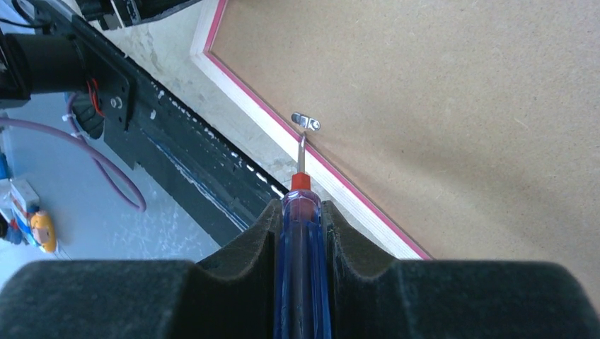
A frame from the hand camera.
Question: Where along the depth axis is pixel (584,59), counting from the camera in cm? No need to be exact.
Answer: 14cm.

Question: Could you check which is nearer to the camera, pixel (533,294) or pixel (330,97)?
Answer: Pixel (533,294).

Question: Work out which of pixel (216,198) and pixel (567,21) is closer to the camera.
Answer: Pixel (567,21).

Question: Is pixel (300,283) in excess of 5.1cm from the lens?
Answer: Yes.

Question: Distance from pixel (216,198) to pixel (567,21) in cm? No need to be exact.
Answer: 29cm.

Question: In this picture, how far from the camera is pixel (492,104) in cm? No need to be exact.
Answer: 16cm.

